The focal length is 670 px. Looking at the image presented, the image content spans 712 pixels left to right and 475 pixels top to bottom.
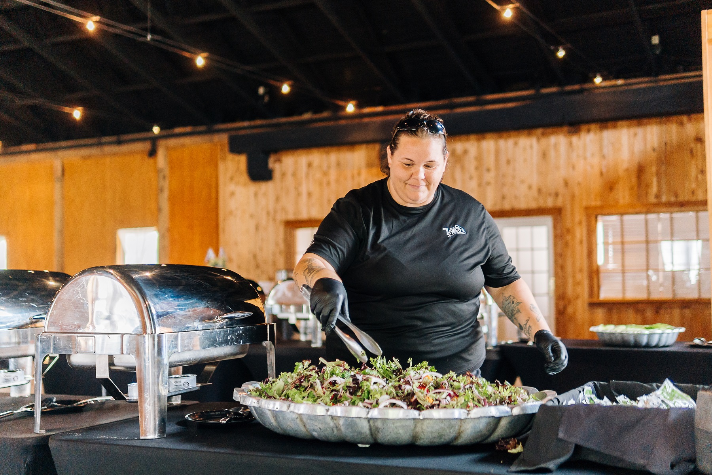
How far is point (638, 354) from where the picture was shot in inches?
131

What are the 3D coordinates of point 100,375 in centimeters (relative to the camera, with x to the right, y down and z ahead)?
(-64, 35, 169)

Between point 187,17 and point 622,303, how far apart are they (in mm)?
5701

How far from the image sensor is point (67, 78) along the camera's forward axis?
920 centimetres

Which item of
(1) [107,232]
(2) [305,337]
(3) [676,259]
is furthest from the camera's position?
(1) [107,232]

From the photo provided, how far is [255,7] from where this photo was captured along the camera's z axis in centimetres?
723

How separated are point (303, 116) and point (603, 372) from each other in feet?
21.1

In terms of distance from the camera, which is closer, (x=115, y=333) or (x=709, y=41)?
(x=115, y=333)

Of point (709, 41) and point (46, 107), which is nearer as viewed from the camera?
point (709, 41)

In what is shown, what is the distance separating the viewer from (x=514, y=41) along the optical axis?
23.8ft

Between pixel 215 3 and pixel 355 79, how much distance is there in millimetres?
1896

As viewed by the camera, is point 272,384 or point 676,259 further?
point 676,259

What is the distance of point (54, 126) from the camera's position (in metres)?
10.7

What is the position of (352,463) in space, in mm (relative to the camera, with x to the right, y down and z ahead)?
(-6, 386, 1147)

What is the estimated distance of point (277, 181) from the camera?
912 cm

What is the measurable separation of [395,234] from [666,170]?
6222mm

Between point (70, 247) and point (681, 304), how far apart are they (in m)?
8.79

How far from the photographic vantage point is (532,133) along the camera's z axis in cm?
773

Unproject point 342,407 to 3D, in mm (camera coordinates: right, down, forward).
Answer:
(-24, 308, 1214)

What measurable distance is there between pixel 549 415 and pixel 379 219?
80 cm

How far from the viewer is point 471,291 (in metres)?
1.83

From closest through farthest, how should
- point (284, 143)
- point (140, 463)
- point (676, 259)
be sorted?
point (140, 463) → point (676, 259) → point (284, 143)

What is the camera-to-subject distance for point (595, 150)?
744cm
